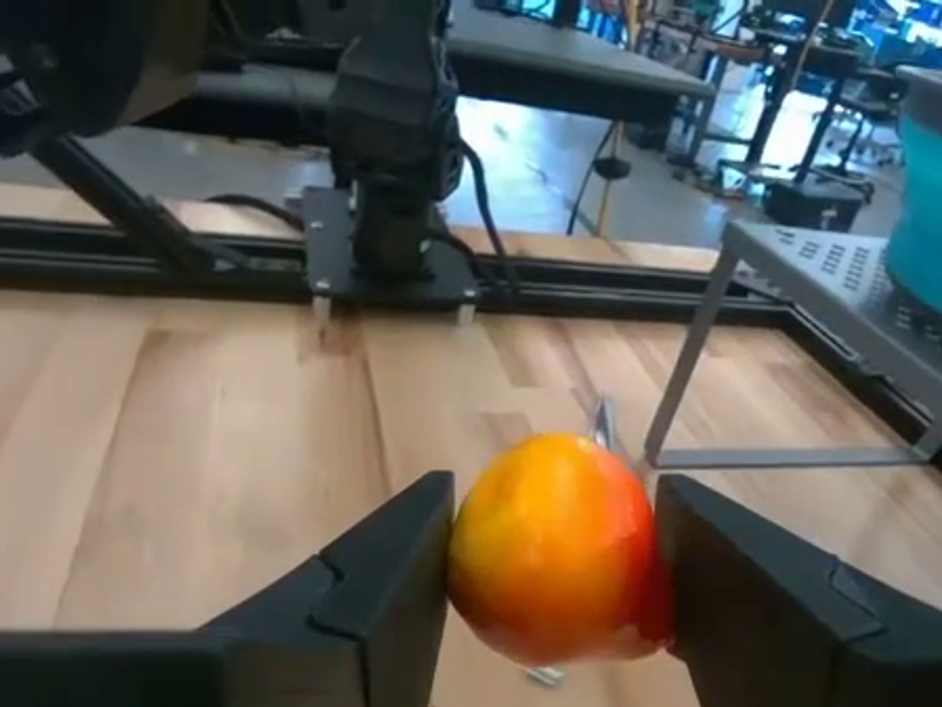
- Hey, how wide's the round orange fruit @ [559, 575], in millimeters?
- approximately 27 mm
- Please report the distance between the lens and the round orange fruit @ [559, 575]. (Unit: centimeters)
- approximately 8.0 cm
